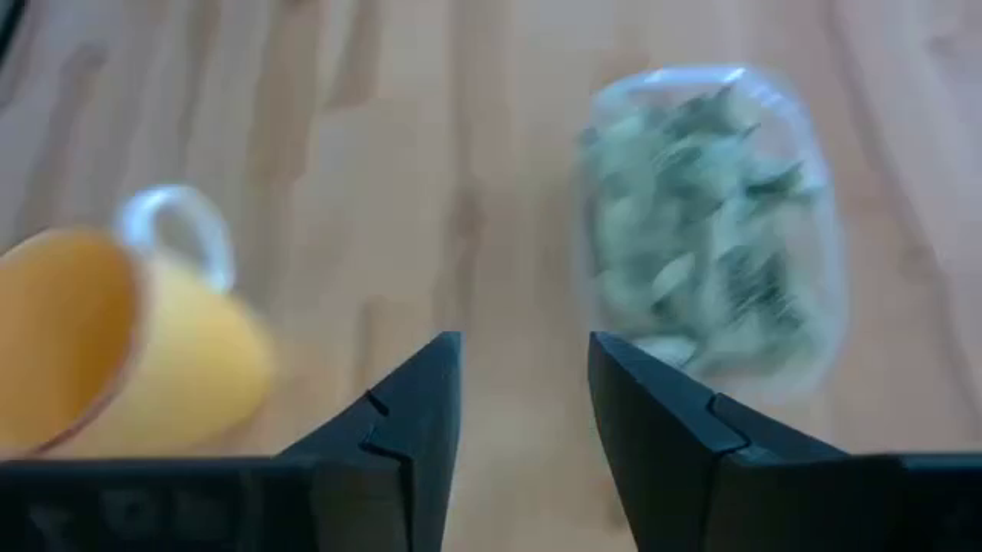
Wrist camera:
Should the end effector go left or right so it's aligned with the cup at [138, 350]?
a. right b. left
b
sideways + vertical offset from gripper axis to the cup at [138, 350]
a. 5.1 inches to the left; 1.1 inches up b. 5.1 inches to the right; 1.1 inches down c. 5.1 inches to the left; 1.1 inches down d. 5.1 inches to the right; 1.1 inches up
c
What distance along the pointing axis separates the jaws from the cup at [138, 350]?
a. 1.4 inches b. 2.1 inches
b
